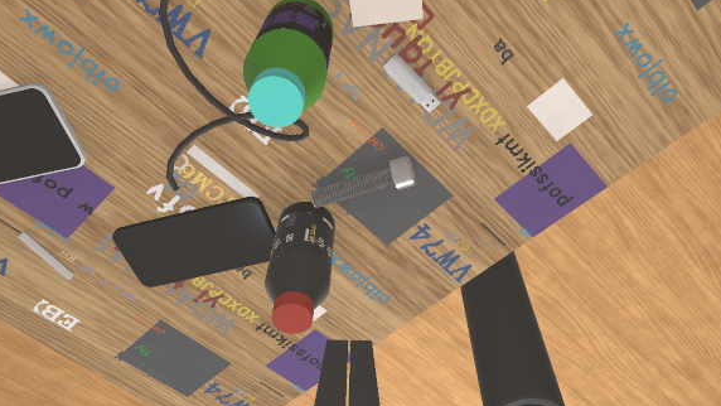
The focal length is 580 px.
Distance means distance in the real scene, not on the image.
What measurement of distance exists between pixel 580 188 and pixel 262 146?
272 mm

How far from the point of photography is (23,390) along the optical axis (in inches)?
67.77

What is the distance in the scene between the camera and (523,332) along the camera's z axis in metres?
0.70

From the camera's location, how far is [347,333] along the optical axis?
1.959ft

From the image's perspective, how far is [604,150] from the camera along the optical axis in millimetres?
478

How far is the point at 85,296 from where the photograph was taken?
574 mm

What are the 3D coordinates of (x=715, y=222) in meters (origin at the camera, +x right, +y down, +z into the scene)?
(0.843, 0.047, 1.365)

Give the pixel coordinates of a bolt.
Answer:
(367, 183)

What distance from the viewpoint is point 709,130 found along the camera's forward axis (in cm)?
123.6

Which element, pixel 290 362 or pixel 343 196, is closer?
pixel 343 196

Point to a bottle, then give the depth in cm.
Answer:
(289, 61), 33.1 cm

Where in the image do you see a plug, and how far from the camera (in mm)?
(410, 82), 439 mm

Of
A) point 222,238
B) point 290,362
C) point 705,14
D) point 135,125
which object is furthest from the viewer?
point 290,362

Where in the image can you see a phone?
(198,242)

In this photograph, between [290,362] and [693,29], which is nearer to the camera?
[693,29]

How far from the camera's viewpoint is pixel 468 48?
1.424 ft

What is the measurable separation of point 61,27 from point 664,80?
452 mm

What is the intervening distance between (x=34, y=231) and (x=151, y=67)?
0.670 ft

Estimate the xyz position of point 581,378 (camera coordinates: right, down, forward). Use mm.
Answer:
(641, 510, 1670)

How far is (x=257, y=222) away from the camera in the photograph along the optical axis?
51.3 cm

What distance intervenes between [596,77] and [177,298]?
1.398 feet
